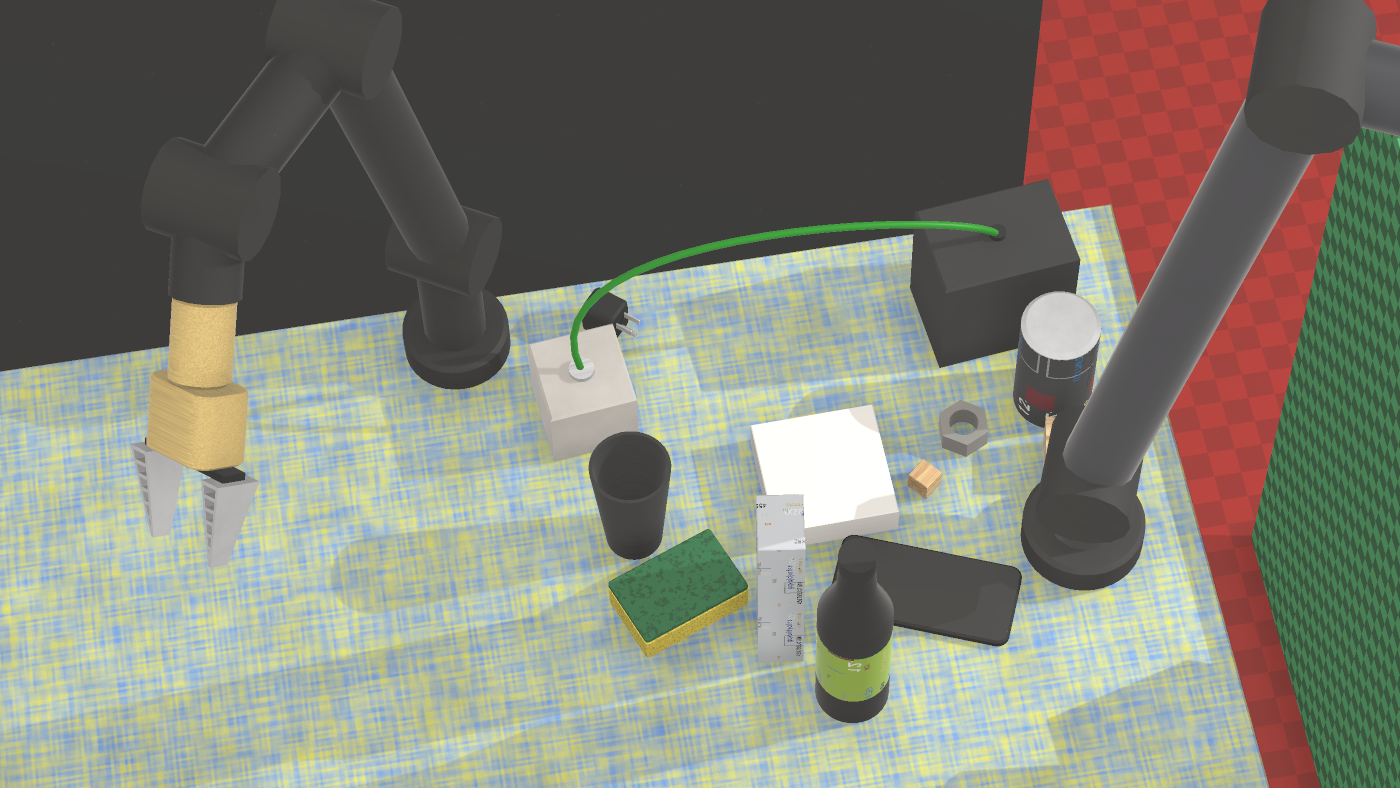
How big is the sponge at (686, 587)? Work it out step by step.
Actual size ≈ 10.4 cm
Endpoints: (623, 622), (733, 563)
Apparent size = √((733 − 623)² + (622 − 563)²) = 125 px
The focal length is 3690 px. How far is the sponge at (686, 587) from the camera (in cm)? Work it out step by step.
Distance = focal length × actual size ÷ apparent size = 3690 × 10.4 ÷ 125 = 307.0 cm
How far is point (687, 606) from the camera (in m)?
3.000
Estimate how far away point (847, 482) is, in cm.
306.0
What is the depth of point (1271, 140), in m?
2.460
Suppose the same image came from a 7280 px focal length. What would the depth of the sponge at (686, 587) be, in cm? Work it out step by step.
Distance = focal length × actual size ÷ apparent size = 7280 × 10.4 ÷ 125 = 605.7 cm
